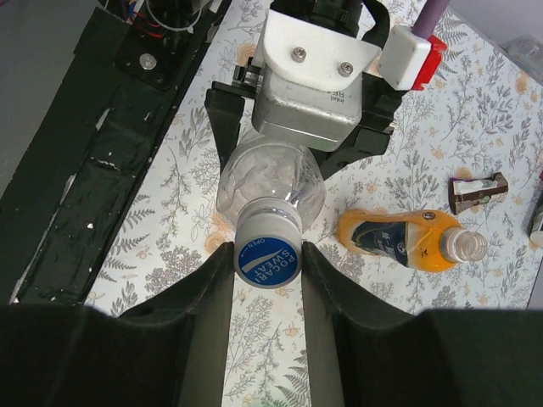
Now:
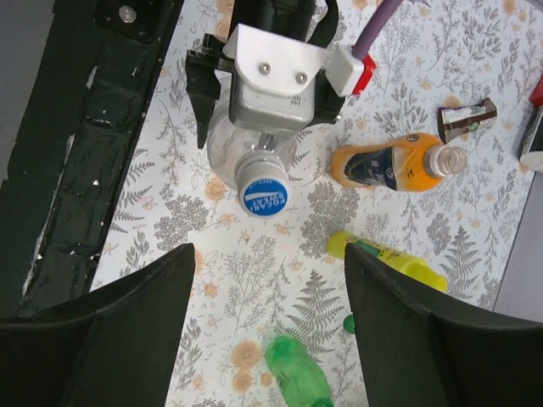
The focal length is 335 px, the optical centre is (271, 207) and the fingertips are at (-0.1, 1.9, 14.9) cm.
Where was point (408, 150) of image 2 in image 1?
[424, 229]
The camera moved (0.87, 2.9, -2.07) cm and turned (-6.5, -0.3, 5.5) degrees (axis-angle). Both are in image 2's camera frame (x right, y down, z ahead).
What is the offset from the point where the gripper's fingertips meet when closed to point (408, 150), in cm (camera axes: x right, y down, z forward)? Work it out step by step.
In image 1: (424, 229)
Lens distortion: small
Corrected for the turn = (424, 229) rotated by (6.5, 0.3, -5.5) degrees = (426, 176)
Disparity in y = 176 - 150 = 26 px
Pixels from centre = 176 - 207 = -31 px
Depth = (focal length * move down - pixels from centre * move ahead) / disparity = (335 * 2.9 - (-31) * (-2.07)) / 26 = (971.5 - 64.17) / 26 = 907.33 / 26 = 34.9 cm
Right of the camera = (x - centre x) * depth / focal length = (408 - 271) * 34.9 / 335 = 14.3 cm
Down from the camera = (y - centre y) * depth / focal length = (150 - 207) * 34.9 / 335 = -5.9 cm
Offset = (right, down, depth) - fingertips = (14.3, -5.9, 34.9) - (-0.1, 1.9, 14.9) = (14.4, -7.8, 20.0) cm
If I closed now, would that point be between the fingertips? no
